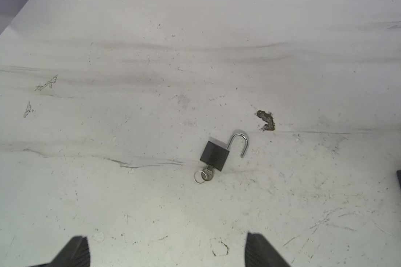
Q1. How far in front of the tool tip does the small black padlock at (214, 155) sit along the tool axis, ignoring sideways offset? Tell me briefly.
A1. About 20.9 centimeters, forward only.

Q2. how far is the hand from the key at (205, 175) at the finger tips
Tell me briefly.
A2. I estimate 24.8 centimeters.

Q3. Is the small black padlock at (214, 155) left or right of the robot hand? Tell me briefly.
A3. Right.

